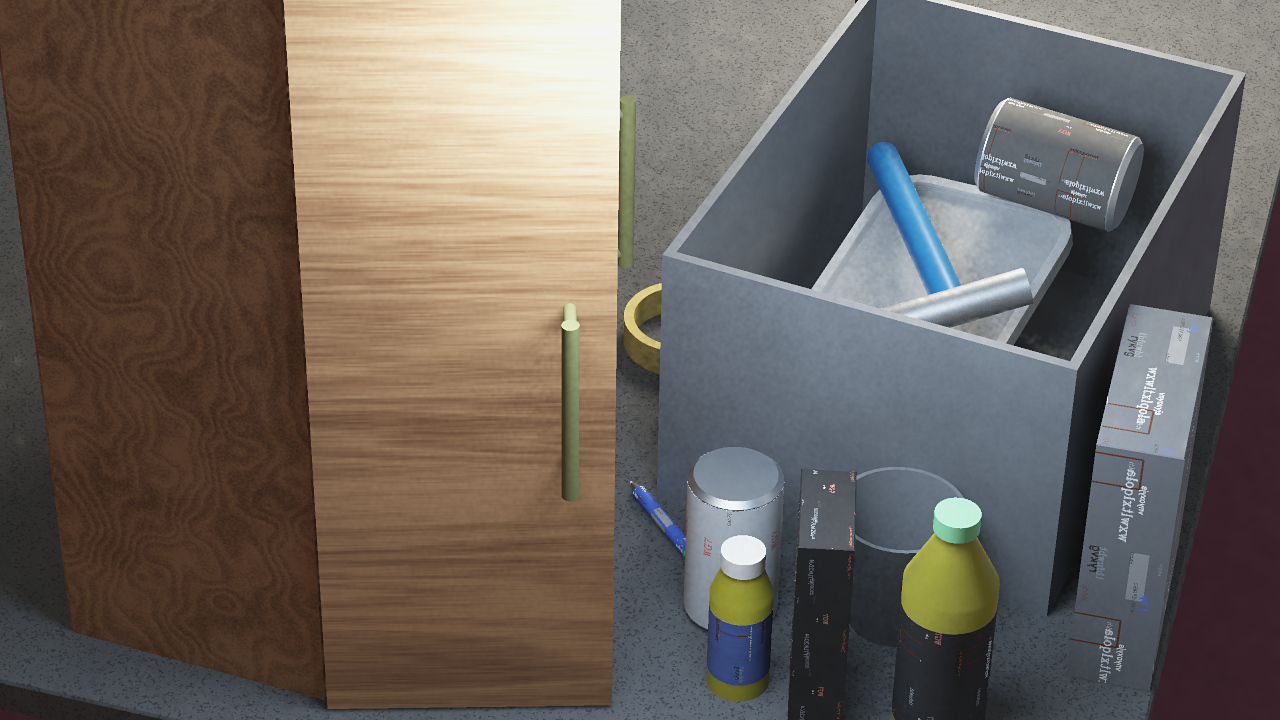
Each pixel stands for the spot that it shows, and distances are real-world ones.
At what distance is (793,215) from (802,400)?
0.255 m

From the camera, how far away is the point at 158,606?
7.226 ft

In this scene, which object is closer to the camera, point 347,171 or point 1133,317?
point 347,171

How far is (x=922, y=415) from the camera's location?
7.280 feet

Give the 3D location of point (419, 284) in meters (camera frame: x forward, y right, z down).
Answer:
(1.972, -0.134, -0.046)

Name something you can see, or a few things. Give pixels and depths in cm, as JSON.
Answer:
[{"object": "box", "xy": [822, 594], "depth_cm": 209.6}, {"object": "bottle", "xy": [946, 622], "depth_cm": 208.8}]

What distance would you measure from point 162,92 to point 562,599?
1.453 feet

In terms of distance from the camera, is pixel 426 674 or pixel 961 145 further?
pixel 961 145

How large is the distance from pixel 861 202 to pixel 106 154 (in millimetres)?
832

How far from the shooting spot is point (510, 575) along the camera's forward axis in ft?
6.956

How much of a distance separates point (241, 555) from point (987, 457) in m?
0.510

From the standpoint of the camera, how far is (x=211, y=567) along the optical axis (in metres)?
2.161

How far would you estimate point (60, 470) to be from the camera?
2157 millimetres

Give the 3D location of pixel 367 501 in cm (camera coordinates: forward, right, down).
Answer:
(207.7, -17.5, 9.1)

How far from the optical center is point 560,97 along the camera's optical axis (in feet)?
6.209

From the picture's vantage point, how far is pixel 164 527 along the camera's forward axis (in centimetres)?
215.4

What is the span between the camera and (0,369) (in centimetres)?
248.0

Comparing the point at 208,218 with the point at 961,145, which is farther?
the point at 961,145
